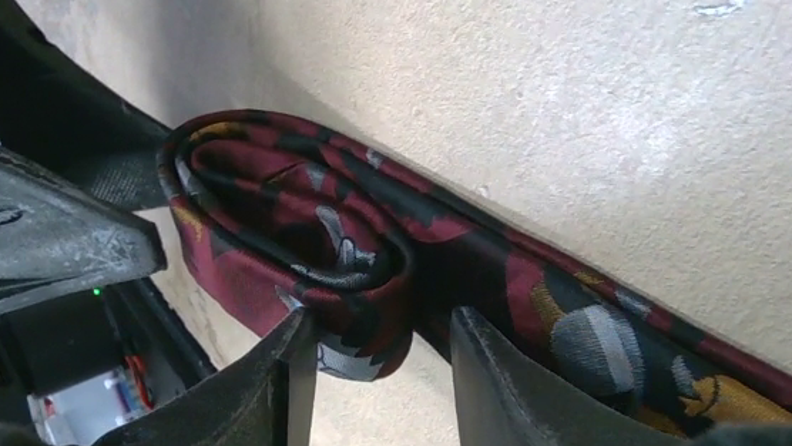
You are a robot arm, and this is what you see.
The forward offset of the fabric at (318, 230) from the gripper's fingertips along the approach axis is 2.2cm.
Relative to my fingers, the fabric is on my left.
